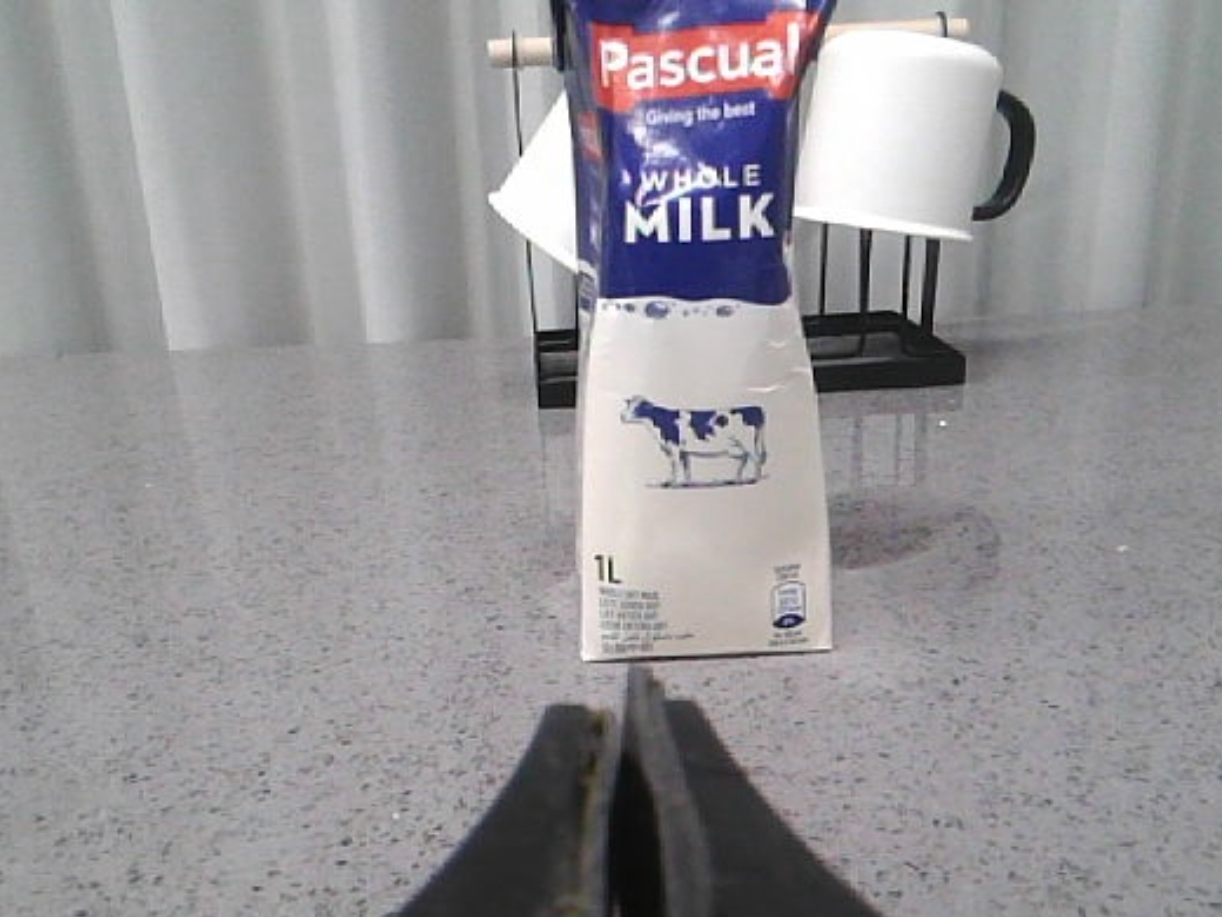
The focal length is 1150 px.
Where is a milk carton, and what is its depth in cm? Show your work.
Pixel: (701, 353)
Endpoints: (583, 331), (802, 331)
Size in the image = 802 - 583 = 219 px
Physical size ≈ 5.7 cm
Depth = focal length · physical size / size in the image = 1150 · 5.7 / 219 = 29.9 cm
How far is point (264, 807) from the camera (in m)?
0.281
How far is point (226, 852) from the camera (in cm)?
26.6
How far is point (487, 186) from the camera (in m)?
0.761
